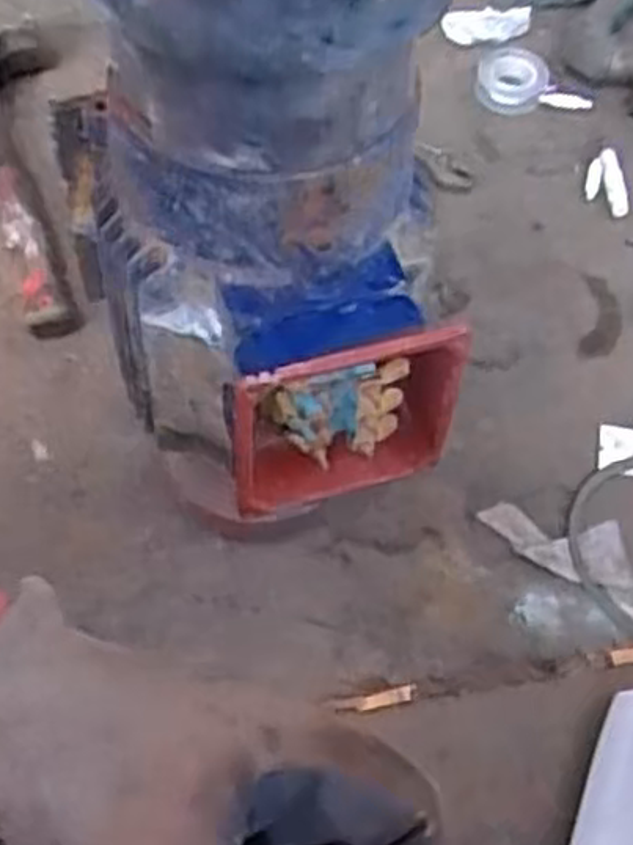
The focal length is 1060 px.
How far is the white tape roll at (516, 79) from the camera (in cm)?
94.2
